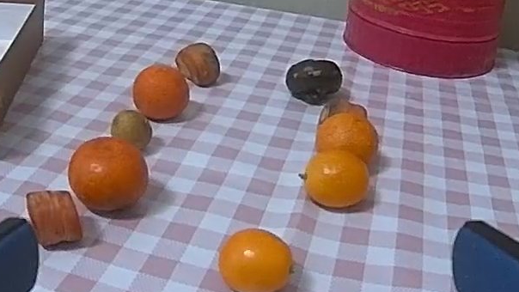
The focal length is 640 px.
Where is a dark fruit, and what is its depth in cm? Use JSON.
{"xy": [314, 82], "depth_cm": 47.2}
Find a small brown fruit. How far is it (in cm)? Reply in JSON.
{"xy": [199, 62], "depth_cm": 48.5}
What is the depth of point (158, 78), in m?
0.427
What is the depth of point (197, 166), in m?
0.385
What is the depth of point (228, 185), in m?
0.368
